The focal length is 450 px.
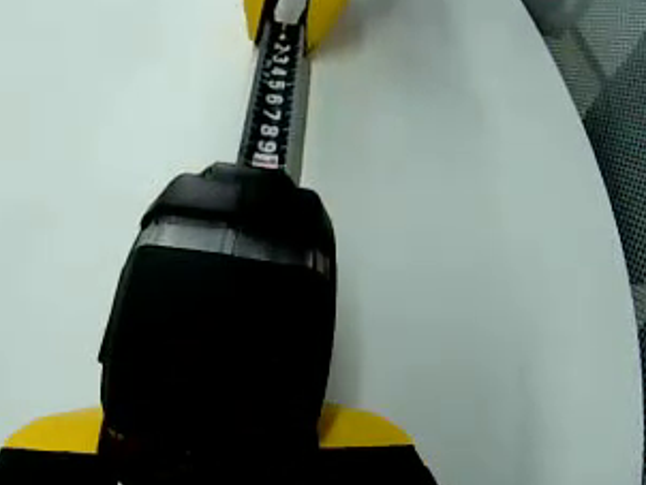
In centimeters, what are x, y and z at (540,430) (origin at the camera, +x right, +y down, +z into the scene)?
(9.6, 7.9, 16.4)

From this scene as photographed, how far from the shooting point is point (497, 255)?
0.200m

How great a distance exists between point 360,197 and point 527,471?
0.142 metres

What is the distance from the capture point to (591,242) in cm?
21.5

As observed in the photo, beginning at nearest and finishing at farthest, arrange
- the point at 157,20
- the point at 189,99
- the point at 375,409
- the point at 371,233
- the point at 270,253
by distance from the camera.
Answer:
the point at 270,253, the point at 375,409, the point at 371,233, the point at 189,99, the point at 157,20

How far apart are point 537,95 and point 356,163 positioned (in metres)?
0.154

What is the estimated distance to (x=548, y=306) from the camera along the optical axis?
0.192 meters

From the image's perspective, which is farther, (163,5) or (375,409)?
(163,5)

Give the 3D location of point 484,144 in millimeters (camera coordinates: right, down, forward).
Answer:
(91, -51, 234)

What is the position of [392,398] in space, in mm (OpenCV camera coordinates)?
(28, 58, 162)

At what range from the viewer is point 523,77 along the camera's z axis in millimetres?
273

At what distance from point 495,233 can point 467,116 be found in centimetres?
7.5

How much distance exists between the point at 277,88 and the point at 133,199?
0.296ft

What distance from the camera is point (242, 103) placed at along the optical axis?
0.219 metres

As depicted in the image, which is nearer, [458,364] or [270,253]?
[270,253]

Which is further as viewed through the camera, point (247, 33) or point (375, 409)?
point (247, 33)

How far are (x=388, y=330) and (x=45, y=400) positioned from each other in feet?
0.434

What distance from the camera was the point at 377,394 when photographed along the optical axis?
16.2cm

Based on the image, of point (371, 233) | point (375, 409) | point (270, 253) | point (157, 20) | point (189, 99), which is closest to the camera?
point (270, 253)

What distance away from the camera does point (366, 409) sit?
0.522ft

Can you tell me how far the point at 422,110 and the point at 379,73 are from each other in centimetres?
3.4

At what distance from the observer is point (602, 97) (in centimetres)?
39.1

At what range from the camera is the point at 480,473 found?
15.3 cm
